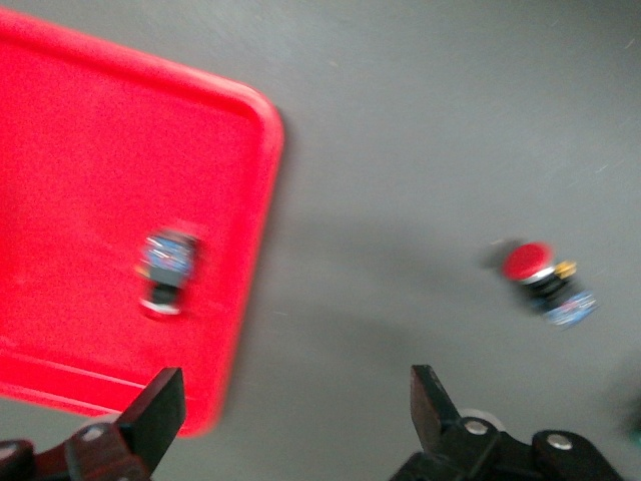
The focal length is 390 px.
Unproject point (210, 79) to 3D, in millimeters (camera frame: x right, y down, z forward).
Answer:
(-86, -125, 293)

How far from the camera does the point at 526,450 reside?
10.2 centimetres

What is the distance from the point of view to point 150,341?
0.377m

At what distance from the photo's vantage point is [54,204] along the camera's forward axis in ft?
1.115

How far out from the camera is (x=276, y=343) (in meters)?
0.377

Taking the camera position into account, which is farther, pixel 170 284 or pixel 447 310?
pixel 447 310

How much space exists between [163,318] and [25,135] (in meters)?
0.194

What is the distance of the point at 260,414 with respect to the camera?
0.401 metres

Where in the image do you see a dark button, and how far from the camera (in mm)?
[168,269], 323 mm

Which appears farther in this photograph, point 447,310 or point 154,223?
point 447,310

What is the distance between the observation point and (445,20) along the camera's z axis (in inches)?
11.73

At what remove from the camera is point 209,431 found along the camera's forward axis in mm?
408

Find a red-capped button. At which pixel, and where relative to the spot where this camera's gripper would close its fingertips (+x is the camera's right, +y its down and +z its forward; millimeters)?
(546, 282), offset (198, -31, 161)

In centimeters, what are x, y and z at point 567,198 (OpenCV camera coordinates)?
(21.3, -4.0, 33.7)

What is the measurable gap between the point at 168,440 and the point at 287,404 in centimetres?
27.8

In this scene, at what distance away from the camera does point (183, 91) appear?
1.004 ft

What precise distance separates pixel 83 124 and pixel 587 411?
21.71 inches

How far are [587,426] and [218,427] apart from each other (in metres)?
0.387

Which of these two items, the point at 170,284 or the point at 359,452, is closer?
the point at 170,284
